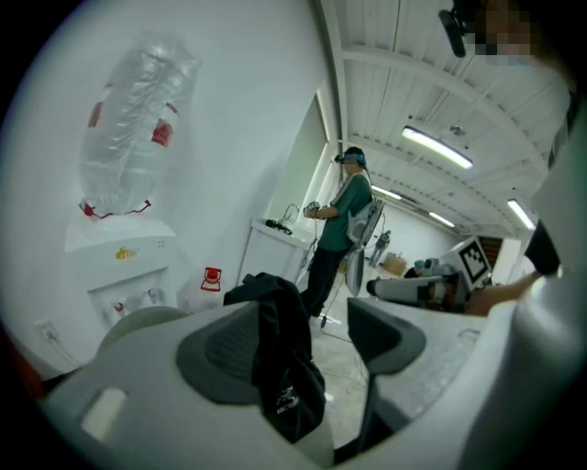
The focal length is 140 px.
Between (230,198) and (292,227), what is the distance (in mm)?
972

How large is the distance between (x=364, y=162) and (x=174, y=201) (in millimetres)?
1482

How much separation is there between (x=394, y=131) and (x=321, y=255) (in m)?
2.79

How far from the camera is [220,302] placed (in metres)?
0.74

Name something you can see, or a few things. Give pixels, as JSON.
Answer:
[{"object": "bag", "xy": [280, 358]}]

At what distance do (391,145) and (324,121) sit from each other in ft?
5.29

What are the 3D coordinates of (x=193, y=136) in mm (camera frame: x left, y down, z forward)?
(474, -434, 446)

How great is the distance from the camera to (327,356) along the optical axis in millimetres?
992

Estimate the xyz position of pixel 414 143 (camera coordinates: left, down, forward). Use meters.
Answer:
(-2.264, -1.799, 1.983)

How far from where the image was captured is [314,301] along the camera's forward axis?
130.7cm

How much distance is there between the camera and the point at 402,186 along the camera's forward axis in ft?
13.35

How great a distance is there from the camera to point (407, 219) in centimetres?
486.7

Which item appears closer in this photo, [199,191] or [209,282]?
[199,191]

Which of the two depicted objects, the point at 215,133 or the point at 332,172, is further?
the point at 332,172

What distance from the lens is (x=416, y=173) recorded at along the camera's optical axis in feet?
9.49

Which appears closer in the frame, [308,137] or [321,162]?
[308,137]

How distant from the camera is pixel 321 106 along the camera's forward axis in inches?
67.28

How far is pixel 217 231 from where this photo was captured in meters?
0.84
